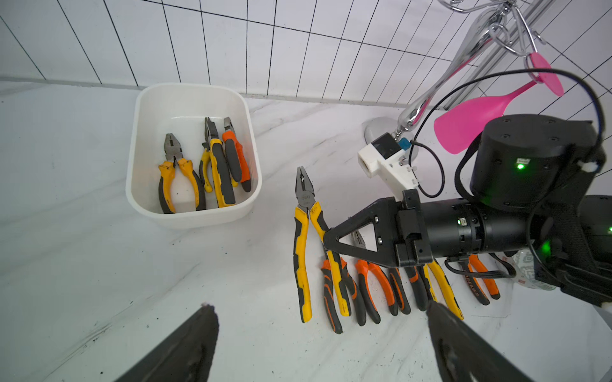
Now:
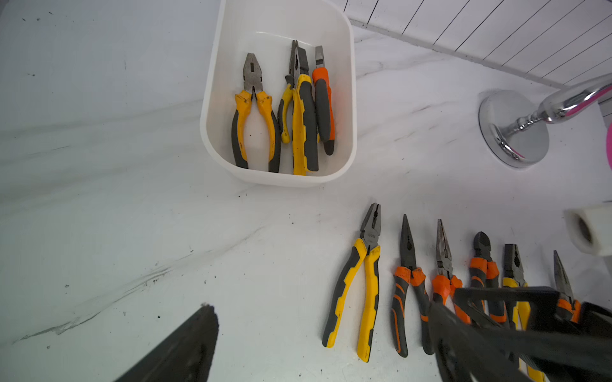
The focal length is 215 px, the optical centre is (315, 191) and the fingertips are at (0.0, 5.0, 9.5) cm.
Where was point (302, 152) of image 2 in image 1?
[220, 193]
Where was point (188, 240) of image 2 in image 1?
[127, 294]
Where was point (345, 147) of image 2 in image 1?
[256, 180]
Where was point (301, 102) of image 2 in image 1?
[214, 158]
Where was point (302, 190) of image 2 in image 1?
[230, 224]
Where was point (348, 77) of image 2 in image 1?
[249, 133]
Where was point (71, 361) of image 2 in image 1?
out of view
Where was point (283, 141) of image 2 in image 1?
[206, 191]
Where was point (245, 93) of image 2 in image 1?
[168, 162]
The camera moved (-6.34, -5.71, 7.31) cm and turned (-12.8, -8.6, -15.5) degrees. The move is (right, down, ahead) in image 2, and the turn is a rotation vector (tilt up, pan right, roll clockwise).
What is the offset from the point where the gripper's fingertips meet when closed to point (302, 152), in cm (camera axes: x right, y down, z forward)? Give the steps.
Same point in image 1: (220, 193)
Lens distortion: small
With the camera's turn undone = (220, 193) rotated by (12.8, 8.6, 15.5) degrees = (263, 125)
Disparity in x = 263 - 302 = -39 px
Pixels from centre = 263 - 315 = -52 px
Depth = (focal length * move right - pixels from centre * move ahead) / disparity = (215 * (-6.34) - (-52) * 7.31) / (-39) = (-1363.1 - (-380.12)) / (-39) = -982.98 / (-39) = 25.2 cm
Right of the camera ~ -1.6 cm
Down from the camera ~ -4.2 cm
From the fingertips = (right, down, depth) - fingertips = (-1.6, -4.2, 25.2) - (0.0, 5.0, 9.5) = (-1.6, -9.2, 15.7) cm
Between the fingers? no
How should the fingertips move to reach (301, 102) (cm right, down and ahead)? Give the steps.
Same point in image 1: (214, 158)
Lens distortion: small
With the camera's turn undone = (214, 158) rotated by (12.8, 8.6, 15.5) degrees = (264, 87)
Disparity in x = 264 - 301 = -37 px
Pixels from centre = 264 - 315 = -51 px
Depth = (focal length * move right - pixels from centre * move ahead) / disparity = (215 * (-6.34) - (-51) * 7.31) / (-37) = (-1363.1 - (-372.81)) / (-37) = -990.29 / (-37) = 26.8 cm
Right of the camera ~ -1.8 cm
Down from the camera ~ -10.4 cm
From the fingertips = (right, down, depth) - fingertips = (-1.8, -10.4, 26.8) - (0.0, 5.0, 9.5) = (-1.8, -15.4, 17.3) cm
Between the fingers? no
